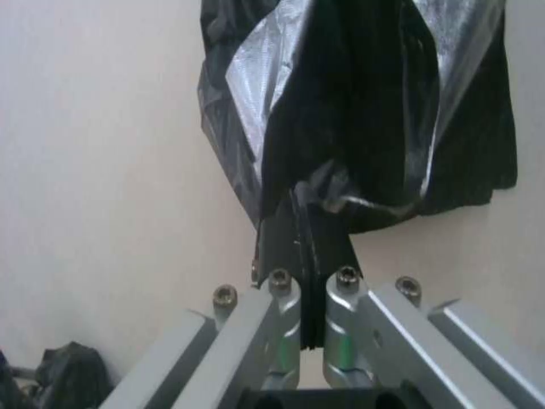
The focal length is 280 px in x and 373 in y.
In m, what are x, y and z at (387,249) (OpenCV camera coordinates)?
(0.165, 0.049, 0.403)

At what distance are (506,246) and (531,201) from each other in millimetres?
50

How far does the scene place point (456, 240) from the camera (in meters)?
0.36

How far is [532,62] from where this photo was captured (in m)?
0.27

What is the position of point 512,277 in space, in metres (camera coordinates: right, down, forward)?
(0.303, 0.070, 0.349)

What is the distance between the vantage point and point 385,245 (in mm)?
402

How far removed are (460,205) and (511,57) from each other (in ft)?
0.40

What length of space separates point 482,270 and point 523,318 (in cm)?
7.3

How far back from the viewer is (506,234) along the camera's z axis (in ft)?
1.10

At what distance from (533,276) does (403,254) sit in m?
0.15

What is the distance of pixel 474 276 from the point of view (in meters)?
0.37

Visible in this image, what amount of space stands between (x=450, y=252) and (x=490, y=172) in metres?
0.10

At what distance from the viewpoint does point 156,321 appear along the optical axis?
567 mm

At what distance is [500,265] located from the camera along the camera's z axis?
34.9 cm

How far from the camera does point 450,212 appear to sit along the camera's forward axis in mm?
352

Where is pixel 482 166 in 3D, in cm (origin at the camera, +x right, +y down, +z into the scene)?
(22.4, -3.1, 29.5)

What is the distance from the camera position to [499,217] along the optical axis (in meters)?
0.33

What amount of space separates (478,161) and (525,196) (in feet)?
0.26
